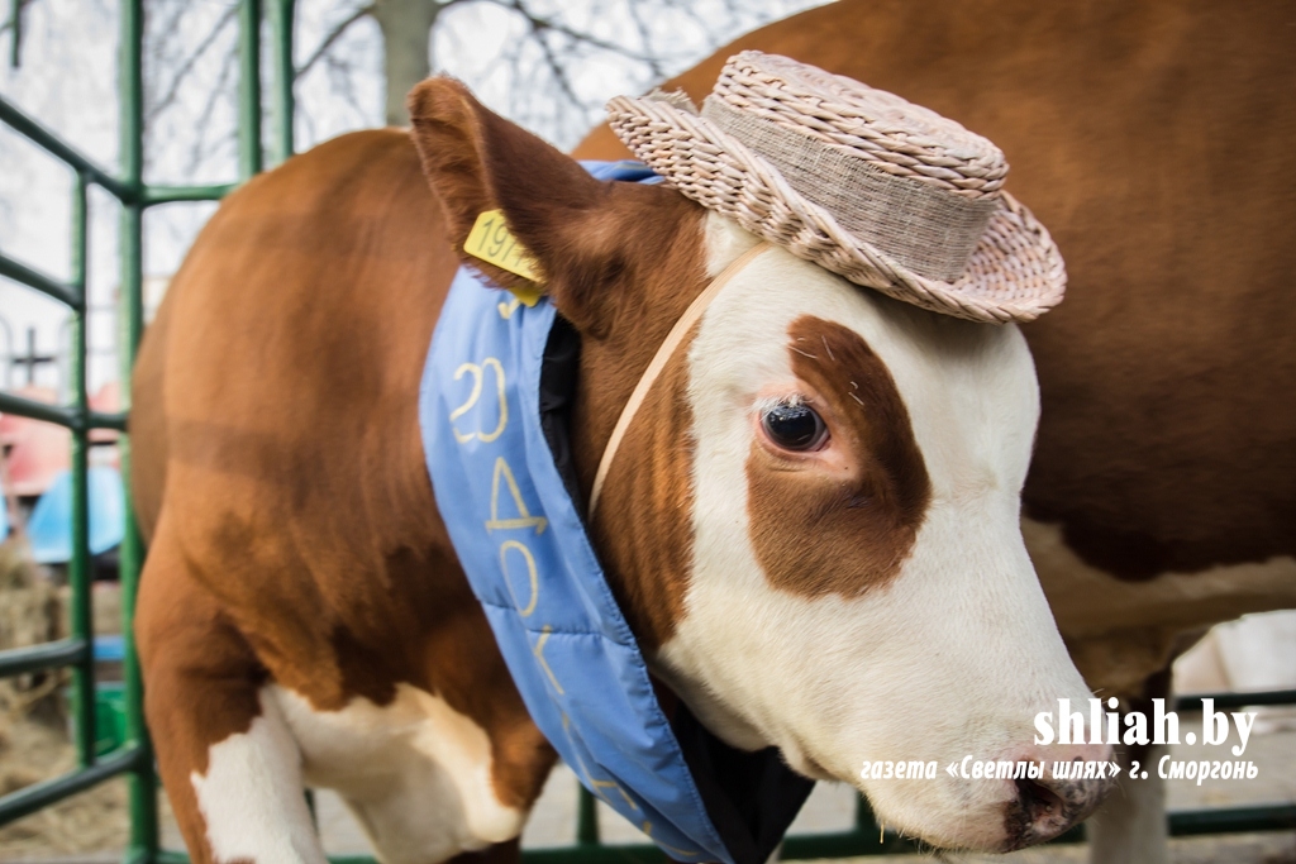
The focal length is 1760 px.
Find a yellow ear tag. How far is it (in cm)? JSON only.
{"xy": [503, 253], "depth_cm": 84.6}
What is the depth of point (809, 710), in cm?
77.9
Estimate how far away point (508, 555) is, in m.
0.862
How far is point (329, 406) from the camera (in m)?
0.953
